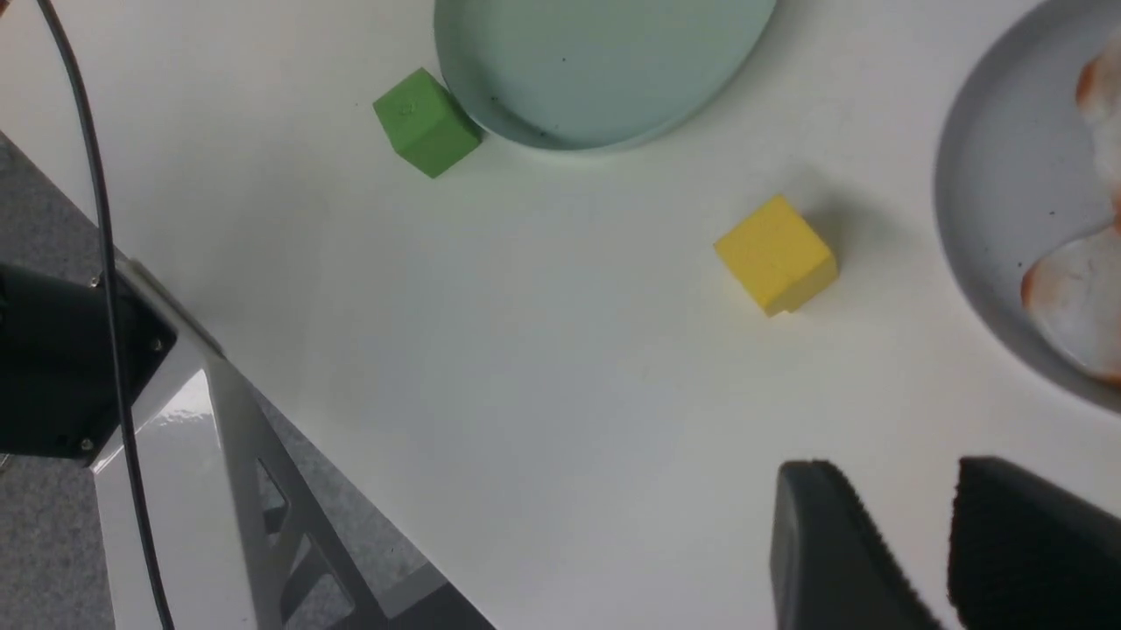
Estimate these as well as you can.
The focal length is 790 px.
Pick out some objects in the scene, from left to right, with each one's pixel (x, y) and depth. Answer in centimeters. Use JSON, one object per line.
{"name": "green cube", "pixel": [419, 118], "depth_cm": 40.1}
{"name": "light green plate", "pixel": [552, 74], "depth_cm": 41.6}
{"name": "yellow cube", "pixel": [775, 255], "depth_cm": 31.8}
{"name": "gray plate", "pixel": [1015, 180], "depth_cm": 31.9}

